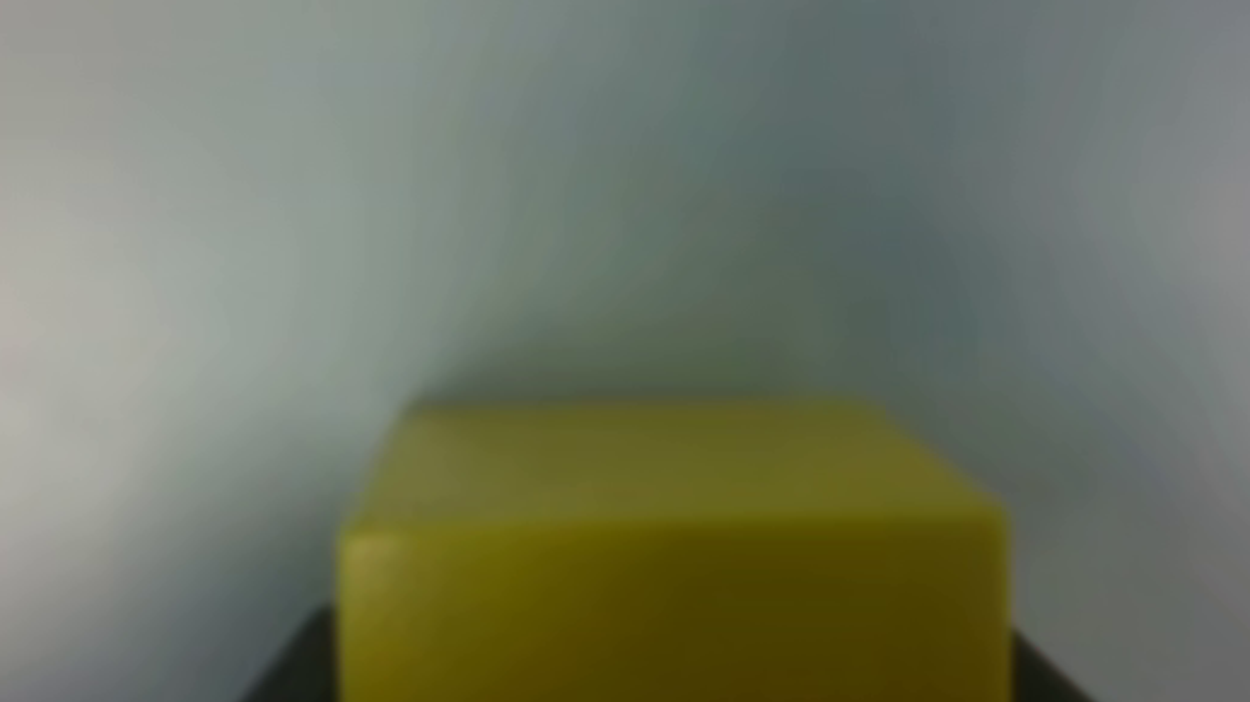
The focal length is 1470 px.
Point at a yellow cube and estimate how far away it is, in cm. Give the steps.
Pixel: (674, 638)
Endpoints: (339, 640), (1009, 640)
Span in the image = 1009 - 339 = 670 px
Actual span ≈ 4.6 cm
Depth = focal length · actual span / span in the image = 1470 · 4.6 / 670 = 10.1 cm
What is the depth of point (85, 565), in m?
0.127
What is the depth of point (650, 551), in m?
0.099
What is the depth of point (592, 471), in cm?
11.0
